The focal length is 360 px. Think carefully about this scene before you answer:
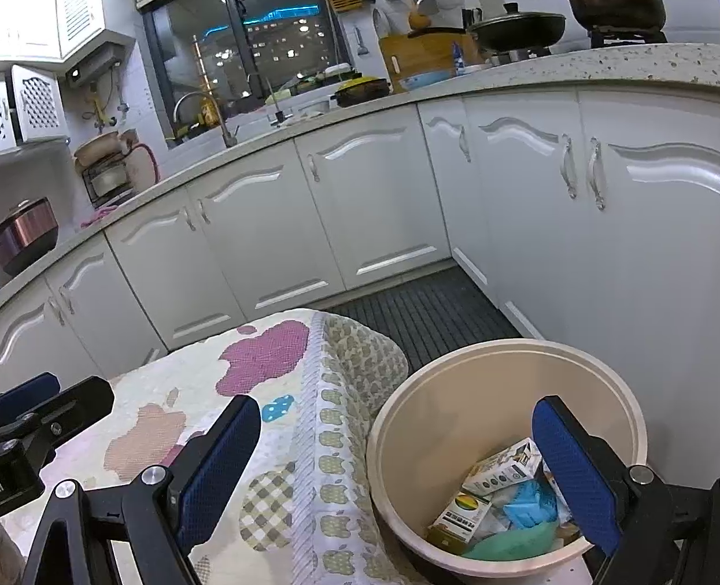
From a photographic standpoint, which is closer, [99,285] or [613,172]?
[613,172]

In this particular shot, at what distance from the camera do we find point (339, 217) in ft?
4.455

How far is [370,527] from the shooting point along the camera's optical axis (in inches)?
8.08

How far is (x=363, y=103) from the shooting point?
1154 mm

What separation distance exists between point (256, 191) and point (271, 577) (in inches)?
50.35

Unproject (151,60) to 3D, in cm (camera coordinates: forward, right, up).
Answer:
(144.8, -121.3, 130.7)

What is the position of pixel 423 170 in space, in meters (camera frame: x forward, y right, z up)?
(1.300, 0.238, 0.471)

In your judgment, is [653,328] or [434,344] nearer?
[653,328]

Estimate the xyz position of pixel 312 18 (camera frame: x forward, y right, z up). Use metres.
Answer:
(1.514, -0.294, 1.493)

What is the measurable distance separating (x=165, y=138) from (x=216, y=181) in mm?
750

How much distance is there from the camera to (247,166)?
48.19 inches

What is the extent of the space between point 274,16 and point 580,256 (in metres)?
1.953

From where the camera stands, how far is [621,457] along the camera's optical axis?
24.3cm

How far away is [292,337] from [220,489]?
1.106 feet

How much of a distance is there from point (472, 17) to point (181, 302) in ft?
5.620

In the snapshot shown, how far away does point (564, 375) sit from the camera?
0.349m

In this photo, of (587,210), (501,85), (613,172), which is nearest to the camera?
(613,172)

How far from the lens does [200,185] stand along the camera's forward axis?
1227 mm

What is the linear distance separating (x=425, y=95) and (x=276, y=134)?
0.540 metres

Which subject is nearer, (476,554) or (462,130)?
(476,554)

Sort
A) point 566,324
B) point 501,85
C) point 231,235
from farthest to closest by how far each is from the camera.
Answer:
point 231,235
point 566,324
point 501,85

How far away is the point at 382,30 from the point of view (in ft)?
4.278

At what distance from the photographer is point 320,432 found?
27.5 centimetres
